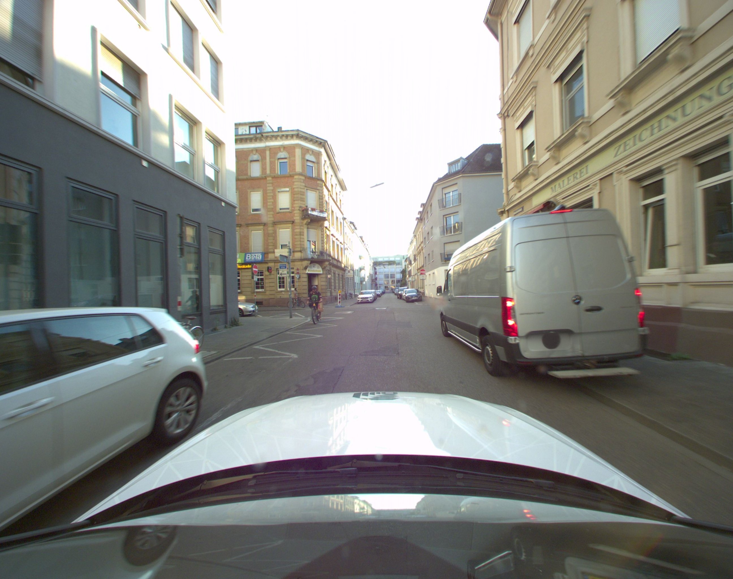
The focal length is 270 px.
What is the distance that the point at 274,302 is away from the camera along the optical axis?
26.6 metres

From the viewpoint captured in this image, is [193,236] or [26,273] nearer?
[26,273]

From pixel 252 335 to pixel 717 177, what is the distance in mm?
11560

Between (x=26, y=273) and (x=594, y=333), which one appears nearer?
(x=594, y=333)

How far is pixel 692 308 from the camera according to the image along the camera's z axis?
482 cm

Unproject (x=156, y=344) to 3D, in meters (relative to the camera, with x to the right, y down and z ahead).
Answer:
(-2.15, 0.56, 2.74)

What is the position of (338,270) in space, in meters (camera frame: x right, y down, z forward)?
(-4.33, -2.29, 36.34)

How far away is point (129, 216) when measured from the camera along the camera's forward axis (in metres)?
6.99

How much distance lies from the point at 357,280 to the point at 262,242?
1235 inches

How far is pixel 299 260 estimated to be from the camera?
86.3ft

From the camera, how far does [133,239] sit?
7.11m

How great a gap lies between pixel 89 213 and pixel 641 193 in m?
13.0

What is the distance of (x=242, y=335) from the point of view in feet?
30.3

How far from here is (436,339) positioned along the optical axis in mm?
8002

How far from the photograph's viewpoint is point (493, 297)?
4526mm

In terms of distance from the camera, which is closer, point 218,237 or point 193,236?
point 193,236

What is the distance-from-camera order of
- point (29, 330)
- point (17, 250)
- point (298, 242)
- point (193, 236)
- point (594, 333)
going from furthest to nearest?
point (298, 242) → point (193, 236) → point (17, 250) → point (594, 333) → point (29, 330)

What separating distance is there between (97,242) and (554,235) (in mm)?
9988

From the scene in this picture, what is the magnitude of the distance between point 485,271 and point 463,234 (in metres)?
22.1

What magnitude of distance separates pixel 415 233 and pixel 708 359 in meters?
46.3

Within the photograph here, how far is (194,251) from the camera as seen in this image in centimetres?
974

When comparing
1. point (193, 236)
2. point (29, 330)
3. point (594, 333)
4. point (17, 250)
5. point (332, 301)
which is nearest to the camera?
point (29, 330)

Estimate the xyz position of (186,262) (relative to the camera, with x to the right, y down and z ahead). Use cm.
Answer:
(-645, -86, 954)
